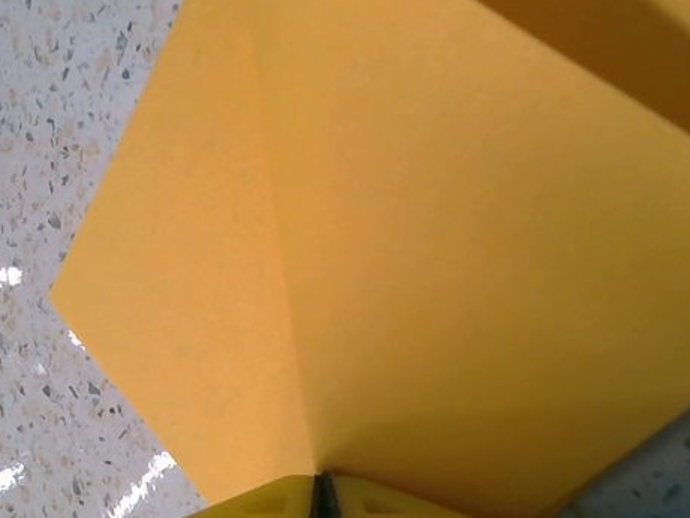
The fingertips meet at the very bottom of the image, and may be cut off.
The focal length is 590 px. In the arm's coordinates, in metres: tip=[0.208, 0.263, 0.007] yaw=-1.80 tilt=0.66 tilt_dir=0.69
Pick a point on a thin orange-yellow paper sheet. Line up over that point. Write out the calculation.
Thin orange-yellow paper sheet: pixel (389, 247)
Where the gripper would land: (326, 504)
Gap right in the image: about 0.012 m
Gap up in the image: about 0.041 m
Image right, in the arm's axes = (cos(yaw), sin(yaw)) = (cos(-1.80), sin(-1.80)) = (-0.227, -0.974)
Image up, in the arm's axes = (-sin(yaw), cos(yaw)) = (0.974, -0.227)
Move = gap right * image right + gap up * image up = 0.012 * (-0.227, -0.974) + 0.041 * (0.974, -0.227) = (0.037, -0.021) m
Target = tip + move = (0.208, 0.263) + (0.037, -0.021) = (0.245, 0.242) m
Length of the move = sqrt(0.037^2 + (-0.021)^2) = 0.043 m
Lined up before the move (within 0.02 m)? 0.043 >= 0.02, so no
